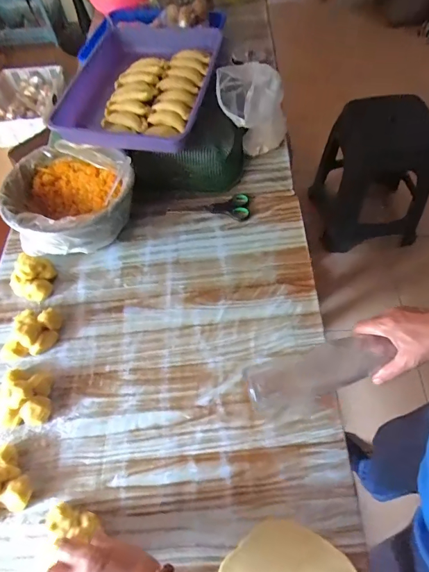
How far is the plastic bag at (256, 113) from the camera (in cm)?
78.8
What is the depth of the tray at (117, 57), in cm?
79.9
